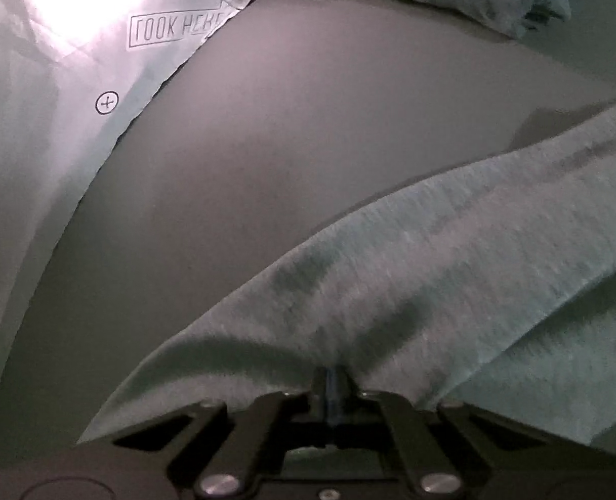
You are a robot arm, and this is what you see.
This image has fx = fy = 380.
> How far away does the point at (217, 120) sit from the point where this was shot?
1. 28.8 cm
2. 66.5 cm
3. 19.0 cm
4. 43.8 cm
1
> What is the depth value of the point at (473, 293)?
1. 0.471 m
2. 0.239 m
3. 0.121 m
3
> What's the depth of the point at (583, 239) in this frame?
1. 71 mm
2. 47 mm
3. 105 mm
3
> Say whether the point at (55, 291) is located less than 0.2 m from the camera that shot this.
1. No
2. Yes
1
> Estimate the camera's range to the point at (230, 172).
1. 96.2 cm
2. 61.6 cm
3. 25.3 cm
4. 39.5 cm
3
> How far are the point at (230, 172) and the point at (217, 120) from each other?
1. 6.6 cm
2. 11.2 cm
1
